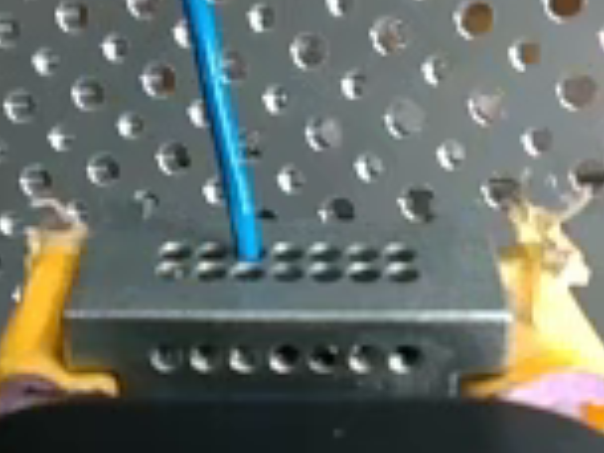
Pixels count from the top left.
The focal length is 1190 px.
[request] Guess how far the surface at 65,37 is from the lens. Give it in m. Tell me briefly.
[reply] It's roughly 0.302m from the lens.
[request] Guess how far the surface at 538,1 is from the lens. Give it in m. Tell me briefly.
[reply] It's roughly 0.268m from the lens.
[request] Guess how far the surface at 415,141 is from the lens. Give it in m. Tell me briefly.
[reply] It's roughly 0.281m from the lens.
